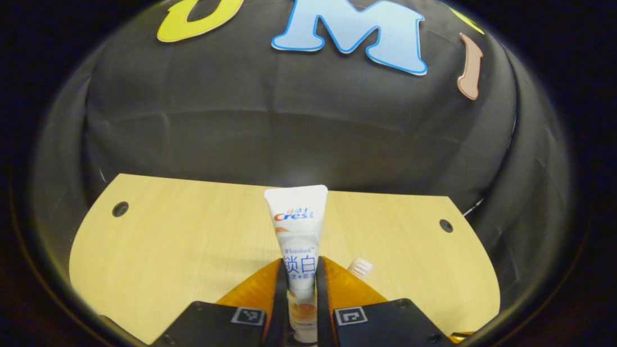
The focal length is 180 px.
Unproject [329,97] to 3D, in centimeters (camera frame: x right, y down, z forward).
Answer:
(5.5, -21.5, 41.4)

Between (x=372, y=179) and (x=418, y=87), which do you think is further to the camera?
(x=372, y=179)

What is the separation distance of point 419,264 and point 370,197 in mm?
258

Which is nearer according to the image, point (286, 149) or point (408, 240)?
point (408, 240)

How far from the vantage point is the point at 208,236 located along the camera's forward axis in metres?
0.30

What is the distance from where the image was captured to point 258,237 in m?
0.33

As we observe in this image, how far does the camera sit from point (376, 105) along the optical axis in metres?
0.43

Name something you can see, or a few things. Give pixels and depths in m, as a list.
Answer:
- toothpaste (299, 248): 0.103 m

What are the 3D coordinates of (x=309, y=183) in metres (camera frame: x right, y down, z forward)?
(0.004, 0.034, 0.548)

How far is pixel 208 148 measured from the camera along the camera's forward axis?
460 millimetres

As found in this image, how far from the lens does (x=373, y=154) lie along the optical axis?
20.03 inches

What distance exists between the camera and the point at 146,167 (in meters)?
0.46

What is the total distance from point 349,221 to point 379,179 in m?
0.24

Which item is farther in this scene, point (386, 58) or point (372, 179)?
point (372, 179)

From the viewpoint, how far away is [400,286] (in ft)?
0.83

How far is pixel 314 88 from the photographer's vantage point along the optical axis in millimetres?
399

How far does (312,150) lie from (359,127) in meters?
0.15

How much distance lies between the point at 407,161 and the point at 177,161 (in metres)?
0.75
